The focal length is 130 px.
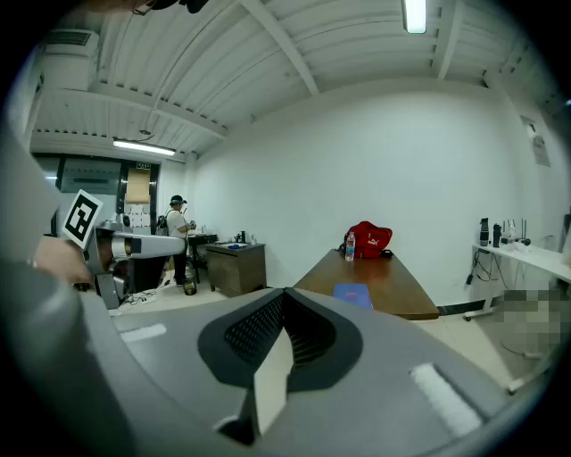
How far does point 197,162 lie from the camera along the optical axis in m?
2.86

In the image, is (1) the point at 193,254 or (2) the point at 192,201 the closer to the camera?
(1) the point at 193,254

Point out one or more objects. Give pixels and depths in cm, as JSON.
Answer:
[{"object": "notebook", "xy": [351, 292], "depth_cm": 51.1}, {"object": "person", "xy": [176, 220], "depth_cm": 175.1}]

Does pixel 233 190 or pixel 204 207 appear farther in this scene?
pixel 204 207

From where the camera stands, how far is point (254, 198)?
1890 millimetres

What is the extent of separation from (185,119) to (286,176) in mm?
1969

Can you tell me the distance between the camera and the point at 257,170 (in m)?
1.85

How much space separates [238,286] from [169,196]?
301.6cm

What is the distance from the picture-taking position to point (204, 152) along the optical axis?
2676 mm

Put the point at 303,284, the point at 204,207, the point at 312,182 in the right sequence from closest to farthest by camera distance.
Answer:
the point at 303,284, the point at 312,182, the point at 204,207

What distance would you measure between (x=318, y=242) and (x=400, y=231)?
83.4cm

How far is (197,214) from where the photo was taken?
9.235 ft

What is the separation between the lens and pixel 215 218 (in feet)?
7.92

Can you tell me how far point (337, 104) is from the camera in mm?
1229

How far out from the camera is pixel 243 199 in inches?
79.28

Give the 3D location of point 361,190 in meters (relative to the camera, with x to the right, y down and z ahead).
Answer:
(0.734, -0.350, 1.206)

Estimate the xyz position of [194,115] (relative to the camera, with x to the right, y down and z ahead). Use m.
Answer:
(-1.557, -1.854, 1.611)

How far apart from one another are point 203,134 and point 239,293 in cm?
297.3
